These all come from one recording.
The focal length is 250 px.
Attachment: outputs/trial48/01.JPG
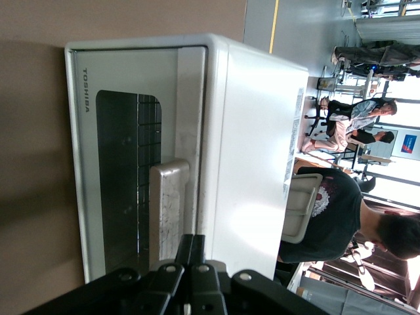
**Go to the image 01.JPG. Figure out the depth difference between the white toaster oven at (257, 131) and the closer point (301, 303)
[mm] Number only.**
134

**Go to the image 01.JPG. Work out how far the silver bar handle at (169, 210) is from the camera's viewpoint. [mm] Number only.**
170

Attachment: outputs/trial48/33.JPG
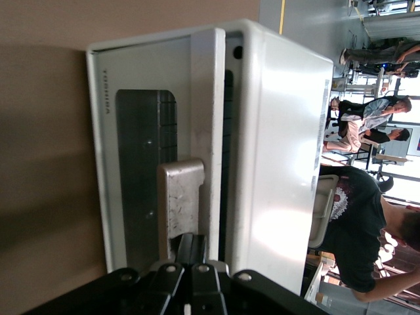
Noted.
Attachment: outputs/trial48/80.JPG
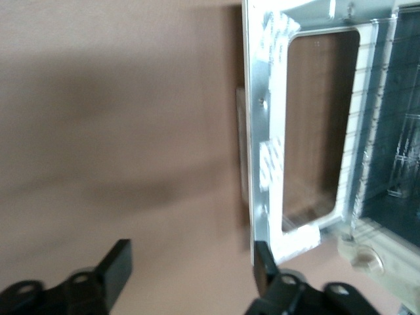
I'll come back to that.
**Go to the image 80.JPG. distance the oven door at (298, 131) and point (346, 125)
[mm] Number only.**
85

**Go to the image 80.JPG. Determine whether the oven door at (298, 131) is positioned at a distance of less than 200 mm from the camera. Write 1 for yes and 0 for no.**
0

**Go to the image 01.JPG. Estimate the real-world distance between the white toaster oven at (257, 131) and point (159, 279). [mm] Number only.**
152

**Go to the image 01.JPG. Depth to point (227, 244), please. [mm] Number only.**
220

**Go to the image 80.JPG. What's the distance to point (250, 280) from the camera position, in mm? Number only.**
367

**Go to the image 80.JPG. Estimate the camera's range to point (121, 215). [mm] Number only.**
241

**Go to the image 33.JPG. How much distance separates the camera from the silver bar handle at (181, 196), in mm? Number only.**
145

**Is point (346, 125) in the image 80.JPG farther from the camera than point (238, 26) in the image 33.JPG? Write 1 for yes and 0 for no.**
1

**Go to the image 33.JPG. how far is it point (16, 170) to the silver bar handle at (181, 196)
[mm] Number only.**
188

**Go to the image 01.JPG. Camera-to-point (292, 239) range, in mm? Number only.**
1152

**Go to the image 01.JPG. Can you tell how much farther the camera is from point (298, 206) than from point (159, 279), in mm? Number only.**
1124

